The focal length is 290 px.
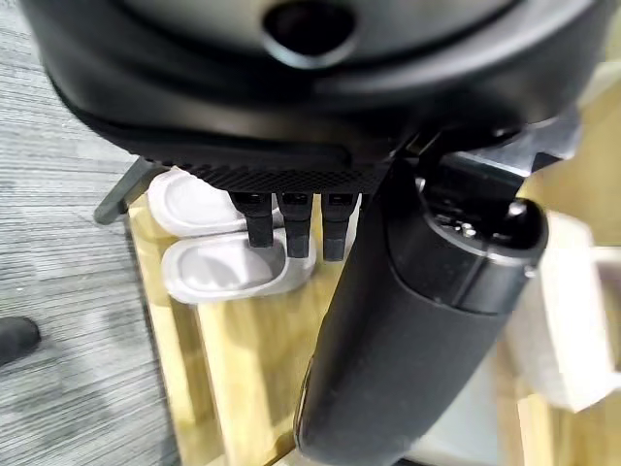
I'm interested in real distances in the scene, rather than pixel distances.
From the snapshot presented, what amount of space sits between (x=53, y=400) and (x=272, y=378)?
1.215 feet

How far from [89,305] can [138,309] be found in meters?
0.075

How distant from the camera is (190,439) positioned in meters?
0.514

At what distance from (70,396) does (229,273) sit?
40.3cm

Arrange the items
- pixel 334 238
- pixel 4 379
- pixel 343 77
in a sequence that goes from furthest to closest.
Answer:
pixel 4 379 → pixel 334 238 → pixel 343 77

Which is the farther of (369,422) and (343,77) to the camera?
(369,422)

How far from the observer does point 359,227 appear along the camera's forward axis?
0.065m

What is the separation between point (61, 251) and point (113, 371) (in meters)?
0.225

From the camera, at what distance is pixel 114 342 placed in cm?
53.2

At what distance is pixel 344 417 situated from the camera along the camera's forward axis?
0.072 meters

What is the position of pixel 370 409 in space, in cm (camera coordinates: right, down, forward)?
(1.1, 3.8, 6.8)

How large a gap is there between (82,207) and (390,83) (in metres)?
0.647

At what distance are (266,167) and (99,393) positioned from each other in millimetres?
647

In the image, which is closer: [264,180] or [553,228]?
[264,180]

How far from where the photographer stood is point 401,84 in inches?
1.62

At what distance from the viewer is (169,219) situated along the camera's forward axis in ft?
1.013

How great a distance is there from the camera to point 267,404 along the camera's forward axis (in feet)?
1.357

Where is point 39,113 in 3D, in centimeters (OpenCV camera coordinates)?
(-48.2, -22.3, 49.3)

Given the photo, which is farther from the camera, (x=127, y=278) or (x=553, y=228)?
(x=127, y=278)

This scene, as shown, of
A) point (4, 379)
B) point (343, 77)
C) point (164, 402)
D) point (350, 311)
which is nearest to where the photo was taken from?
point (343, 77)

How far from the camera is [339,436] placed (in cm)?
7.6

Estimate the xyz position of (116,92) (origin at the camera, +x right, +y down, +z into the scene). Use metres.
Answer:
(-0.031, -0.023, 0.044)

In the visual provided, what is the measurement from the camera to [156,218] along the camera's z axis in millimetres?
311
